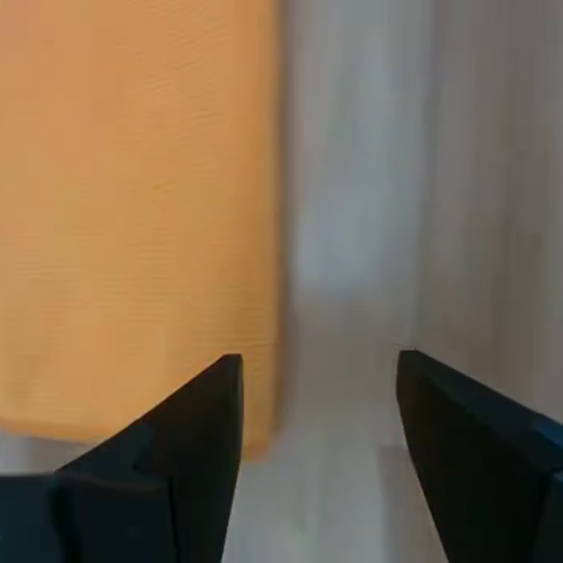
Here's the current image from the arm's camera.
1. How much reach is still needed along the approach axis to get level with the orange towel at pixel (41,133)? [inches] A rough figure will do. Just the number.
3
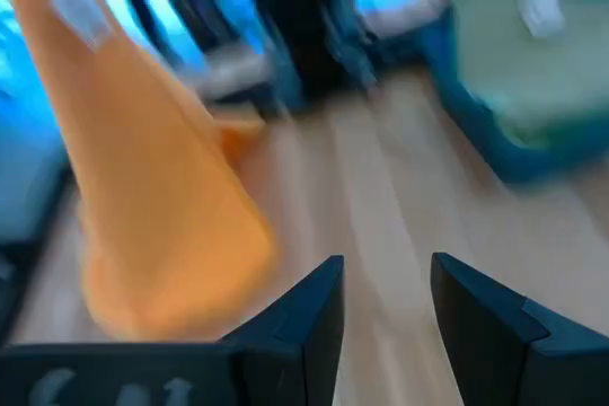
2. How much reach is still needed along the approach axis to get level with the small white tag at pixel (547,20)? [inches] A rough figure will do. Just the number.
13
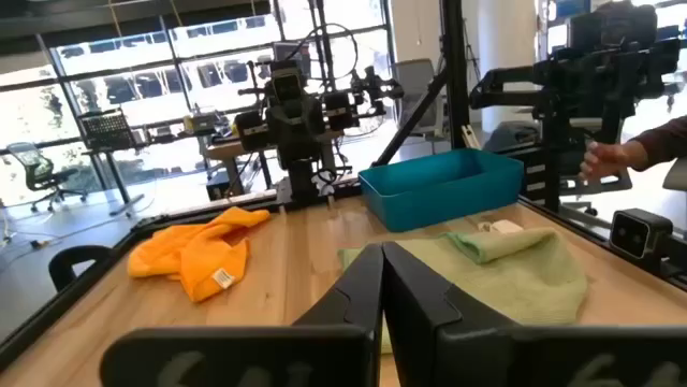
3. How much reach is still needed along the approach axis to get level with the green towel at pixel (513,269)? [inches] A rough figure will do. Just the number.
10
